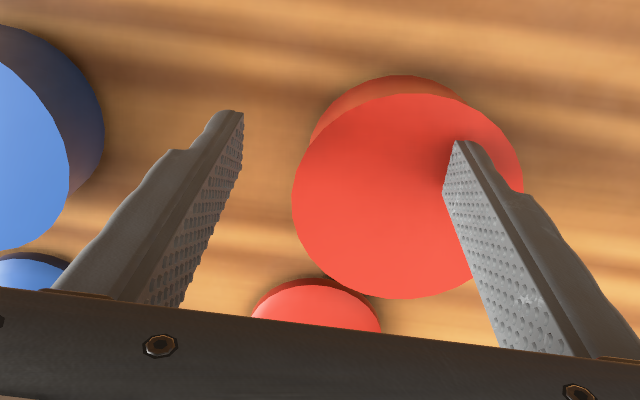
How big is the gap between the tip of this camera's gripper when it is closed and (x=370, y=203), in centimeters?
2.7

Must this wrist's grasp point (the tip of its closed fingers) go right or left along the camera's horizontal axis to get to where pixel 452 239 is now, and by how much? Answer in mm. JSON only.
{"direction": "right", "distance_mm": 48}

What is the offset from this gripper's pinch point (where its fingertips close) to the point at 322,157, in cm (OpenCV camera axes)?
(-0.9, 0.1, 0.7)

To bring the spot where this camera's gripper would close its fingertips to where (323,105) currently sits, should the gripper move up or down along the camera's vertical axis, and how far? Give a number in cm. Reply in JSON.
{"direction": "up", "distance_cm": 2.8}

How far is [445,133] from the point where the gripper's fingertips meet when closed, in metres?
0.040

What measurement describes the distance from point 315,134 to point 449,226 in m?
0.074

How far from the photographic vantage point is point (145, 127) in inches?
10.39

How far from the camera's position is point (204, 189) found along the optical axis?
0.469ft

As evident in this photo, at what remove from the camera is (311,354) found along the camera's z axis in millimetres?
74

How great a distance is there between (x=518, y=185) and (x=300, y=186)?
9.0 centimetres

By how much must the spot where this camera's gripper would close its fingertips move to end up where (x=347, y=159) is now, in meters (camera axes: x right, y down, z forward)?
(0.001, 0.002, 0.007)

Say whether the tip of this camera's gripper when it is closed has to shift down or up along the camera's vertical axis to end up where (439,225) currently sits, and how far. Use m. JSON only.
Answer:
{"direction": "down", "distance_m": 0.029}

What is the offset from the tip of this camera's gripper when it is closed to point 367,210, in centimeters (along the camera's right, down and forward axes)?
(1.0, 2.3, 1.7)

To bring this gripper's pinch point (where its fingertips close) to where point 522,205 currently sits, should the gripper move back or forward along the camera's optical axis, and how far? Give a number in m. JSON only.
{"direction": "back", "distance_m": 0.054}

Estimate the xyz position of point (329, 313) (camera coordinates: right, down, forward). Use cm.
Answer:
(0.5, 6.4, 29.5)

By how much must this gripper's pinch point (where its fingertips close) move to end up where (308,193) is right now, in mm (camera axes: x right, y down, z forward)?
(-15, 15, 14)

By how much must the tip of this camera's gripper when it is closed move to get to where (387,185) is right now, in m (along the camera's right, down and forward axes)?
(0.018, 0.012, 0.011)

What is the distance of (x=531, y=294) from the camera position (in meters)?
0.117

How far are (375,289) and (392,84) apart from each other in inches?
3.67

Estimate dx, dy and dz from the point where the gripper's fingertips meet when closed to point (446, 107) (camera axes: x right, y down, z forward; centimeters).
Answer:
(3.9, -1.8, -0.5)
